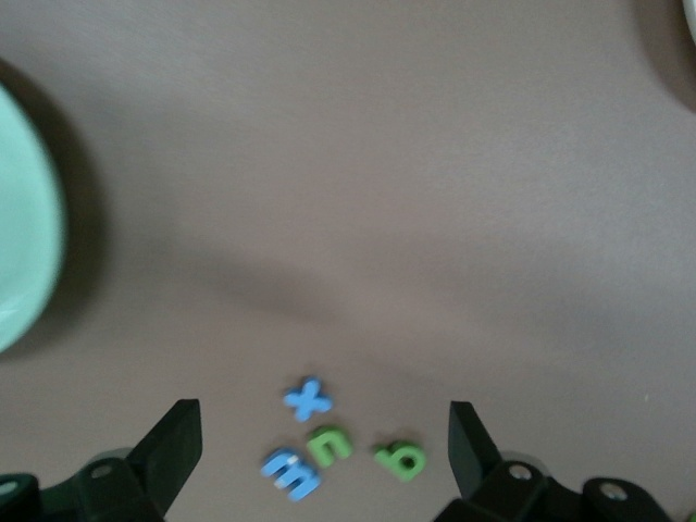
What's the depth of the green n-shaped letter @ (330, 444) in this frame? Use a full sentence.
The range from the camera to the green n-shaped letter @ (330, 444) is 28.9 cm.
the green n-shaped letter @ (330, 444), width
Use a full sentence.
In reality, the green n-shaped letter @ (330, 444) is 2.6 cm wide.
Let me check the distance from the blue e-like letter @ (290, 472) to the green n-shaped letter @ (330, 444). Use a full sentence.
The straight-line distance between the blue e-like letter @ (290, 472) and the green n-shaped letter @ (330, 444) is 3.3 cm.
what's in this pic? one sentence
A plain greyish surface with four small blue and green letter shapes near two black gripper fingers, plus part of a teal object at the left edge and a sliver of something white at the top right.
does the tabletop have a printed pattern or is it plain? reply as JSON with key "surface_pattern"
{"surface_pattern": "plain"}
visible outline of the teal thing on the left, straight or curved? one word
Curved
